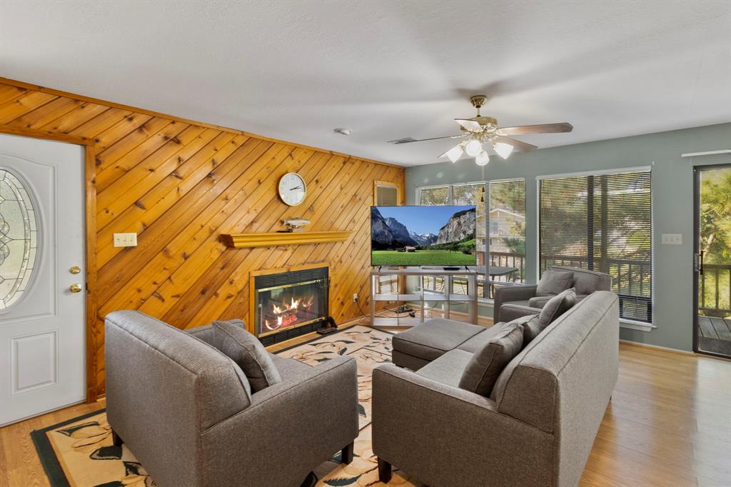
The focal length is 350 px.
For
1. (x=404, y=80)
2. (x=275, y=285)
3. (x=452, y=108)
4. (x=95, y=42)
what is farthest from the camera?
(x=275, y=285)

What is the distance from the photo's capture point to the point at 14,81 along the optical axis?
2.40 meters

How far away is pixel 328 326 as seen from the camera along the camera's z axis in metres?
4.68

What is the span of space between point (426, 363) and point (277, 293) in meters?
2.06

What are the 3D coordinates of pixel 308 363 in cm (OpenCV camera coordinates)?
(-57, 119, 348)

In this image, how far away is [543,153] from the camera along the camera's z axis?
4.73m

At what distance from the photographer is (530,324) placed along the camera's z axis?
1.96 meters

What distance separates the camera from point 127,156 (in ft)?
9.65

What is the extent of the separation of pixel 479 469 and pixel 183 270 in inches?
116

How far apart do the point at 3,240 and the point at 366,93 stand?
9.17 ft

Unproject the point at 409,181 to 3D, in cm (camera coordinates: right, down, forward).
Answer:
(78, -109, 619)

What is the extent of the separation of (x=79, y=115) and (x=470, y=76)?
2951 mm

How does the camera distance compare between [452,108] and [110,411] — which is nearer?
[110,411]

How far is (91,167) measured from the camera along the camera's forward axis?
108 inches

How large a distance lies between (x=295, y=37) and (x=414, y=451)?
2235 mm

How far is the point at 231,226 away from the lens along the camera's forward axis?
368 centimetres

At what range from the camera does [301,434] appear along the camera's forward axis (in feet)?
5.58

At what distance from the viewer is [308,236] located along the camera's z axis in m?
4.25

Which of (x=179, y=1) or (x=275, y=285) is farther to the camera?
(x=275, y=285)

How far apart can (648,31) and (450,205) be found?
3326 mm

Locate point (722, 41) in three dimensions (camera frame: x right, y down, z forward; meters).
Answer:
(2.01, -1.14, 1.96)

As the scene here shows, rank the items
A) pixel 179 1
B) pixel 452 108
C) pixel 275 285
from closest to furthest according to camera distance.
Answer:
pixel 179 1, pixel 452 108, pixel 275 285

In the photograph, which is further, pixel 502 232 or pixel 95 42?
pixel 502 232
